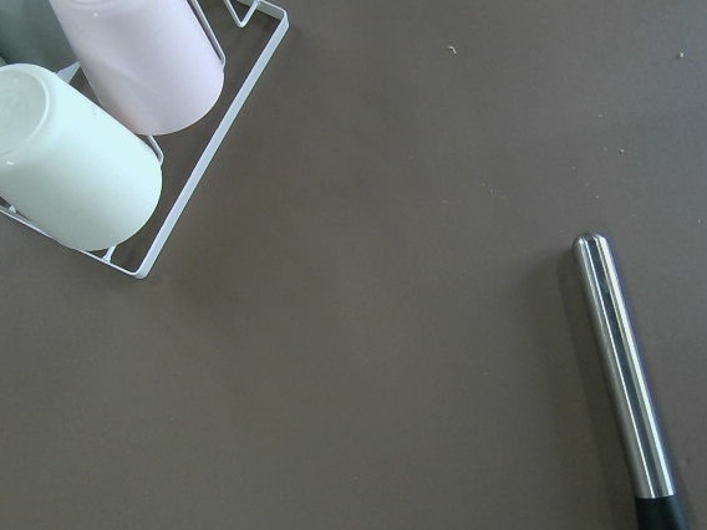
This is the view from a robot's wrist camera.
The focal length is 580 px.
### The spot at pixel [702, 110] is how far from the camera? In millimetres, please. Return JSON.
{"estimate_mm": 430}

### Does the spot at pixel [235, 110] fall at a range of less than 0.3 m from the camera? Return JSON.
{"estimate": false}

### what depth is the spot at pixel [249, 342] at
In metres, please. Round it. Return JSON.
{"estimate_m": 0.40}

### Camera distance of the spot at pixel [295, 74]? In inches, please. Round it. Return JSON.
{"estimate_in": 17}

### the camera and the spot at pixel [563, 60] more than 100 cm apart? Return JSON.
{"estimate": false}

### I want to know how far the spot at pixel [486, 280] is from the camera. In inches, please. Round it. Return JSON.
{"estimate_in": 16}

